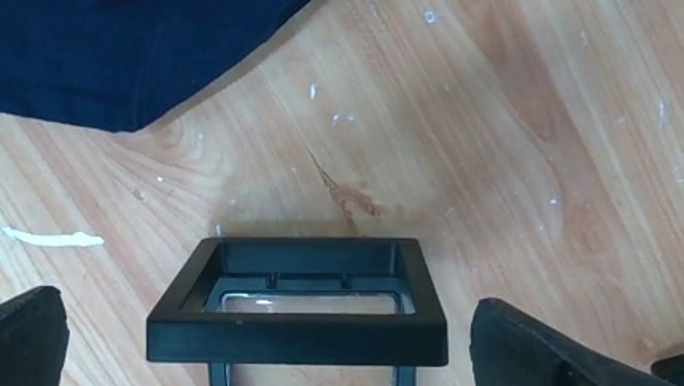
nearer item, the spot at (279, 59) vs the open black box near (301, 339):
the open black box near (301, 339)
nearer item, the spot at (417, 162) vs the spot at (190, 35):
the spot at (190, 35)
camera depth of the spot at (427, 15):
20 centimeters
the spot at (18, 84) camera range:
20 centimeters
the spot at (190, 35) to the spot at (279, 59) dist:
3 centimeters
